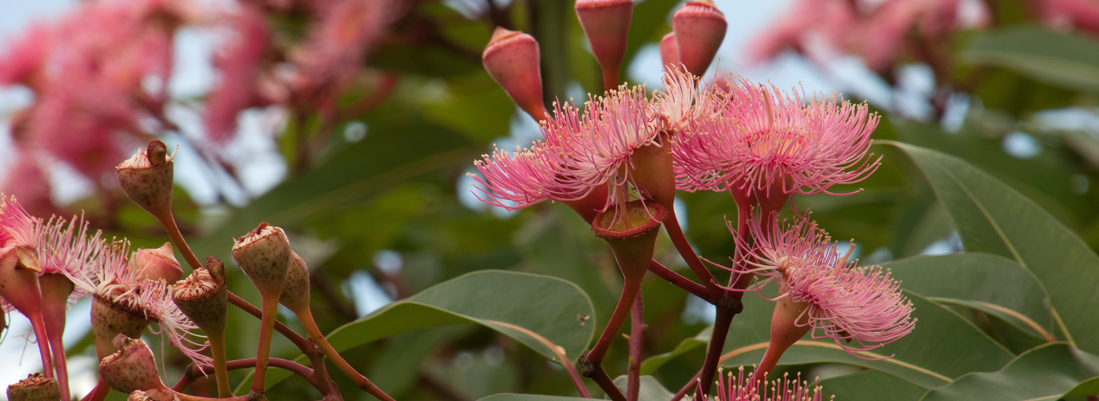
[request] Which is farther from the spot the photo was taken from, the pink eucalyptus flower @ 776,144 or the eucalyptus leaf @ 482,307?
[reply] The eucalyptus leaf.
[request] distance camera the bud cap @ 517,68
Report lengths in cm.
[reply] 26.6 cm.
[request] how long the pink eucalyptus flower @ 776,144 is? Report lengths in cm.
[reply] 4.0 cm.
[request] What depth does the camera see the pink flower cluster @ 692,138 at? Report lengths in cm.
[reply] 22.7 cm.
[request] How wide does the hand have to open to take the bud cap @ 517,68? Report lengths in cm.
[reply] 1.2 cm.
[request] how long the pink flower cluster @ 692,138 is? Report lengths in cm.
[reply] 7.9 cm.
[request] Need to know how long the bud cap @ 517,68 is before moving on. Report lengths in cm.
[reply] 2.3 cm.
